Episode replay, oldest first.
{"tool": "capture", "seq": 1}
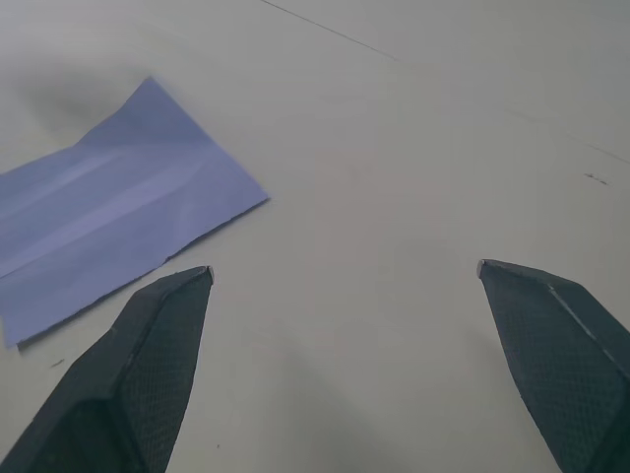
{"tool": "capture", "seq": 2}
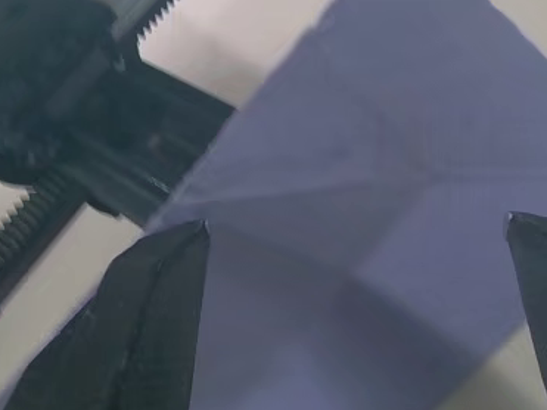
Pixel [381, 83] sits 10.6 centimetres from the camera.
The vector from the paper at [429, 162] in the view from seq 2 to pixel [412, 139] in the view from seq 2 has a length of 0.6 centimetres.
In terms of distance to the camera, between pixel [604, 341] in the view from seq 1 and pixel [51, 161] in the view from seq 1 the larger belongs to pixel [51, 161] in the view from seq 1.
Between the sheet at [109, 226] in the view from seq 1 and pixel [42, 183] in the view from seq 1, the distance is 6.3 centimetres.
